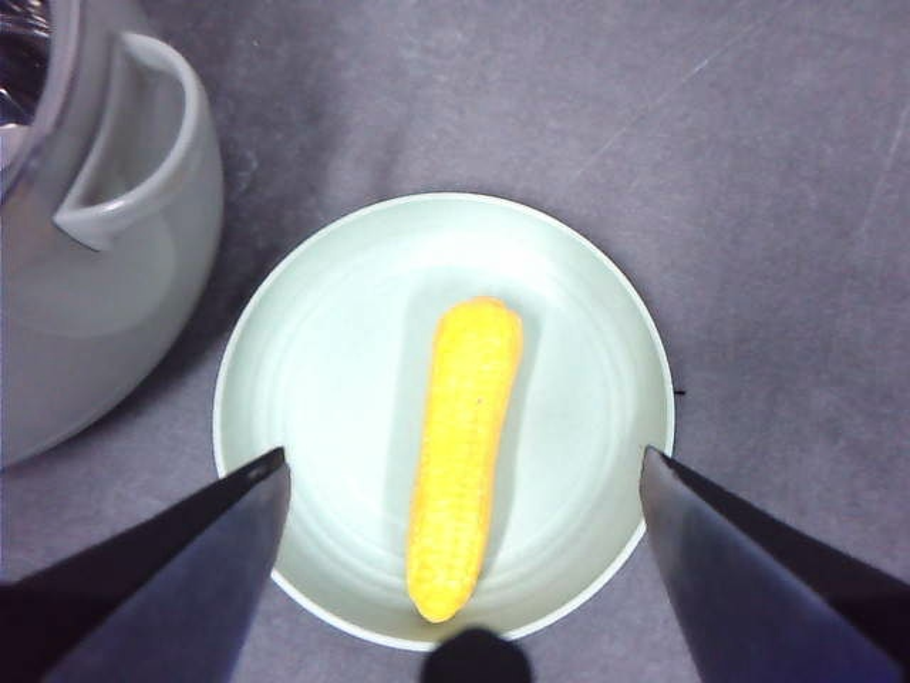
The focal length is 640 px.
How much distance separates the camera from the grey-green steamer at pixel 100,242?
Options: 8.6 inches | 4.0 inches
8.6 inches
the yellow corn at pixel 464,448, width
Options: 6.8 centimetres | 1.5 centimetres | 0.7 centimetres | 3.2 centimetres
3.2 centimetres
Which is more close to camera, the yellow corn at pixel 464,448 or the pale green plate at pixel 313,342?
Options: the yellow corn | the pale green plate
the yellow corn
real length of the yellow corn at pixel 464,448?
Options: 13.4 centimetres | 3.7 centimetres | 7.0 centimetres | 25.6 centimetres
13.4 centimetres
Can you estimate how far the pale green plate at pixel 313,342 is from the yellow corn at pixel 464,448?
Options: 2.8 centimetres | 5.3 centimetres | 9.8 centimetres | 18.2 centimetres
9.8 centimetres
